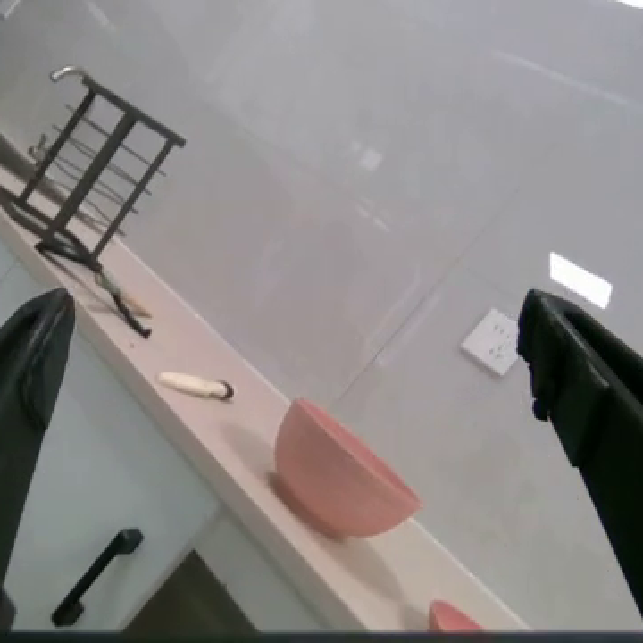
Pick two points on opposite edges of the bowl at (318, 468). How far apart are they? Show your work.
Actual span ≈ 11.9 cm
Opposite edges: (278, 432), (385, 529)
Span in pixels = √((385 − 278)² + (529 − 432)²) = 144 px
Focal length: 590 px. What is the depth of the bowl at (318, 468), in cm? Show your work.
Depth = focal length × actual span / span in pixels = 590 × 11.9 / 144 = 48.8 cm
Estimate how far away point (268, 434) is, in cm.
69.2
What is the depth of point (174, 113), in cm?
136.8
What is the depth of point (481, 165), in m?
1.00
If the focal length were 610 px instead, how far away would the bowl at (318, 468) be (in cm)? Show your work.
Depth = focal length × actual span / span in pixels = 610 × 11.9 / 144 = 50.4 cm
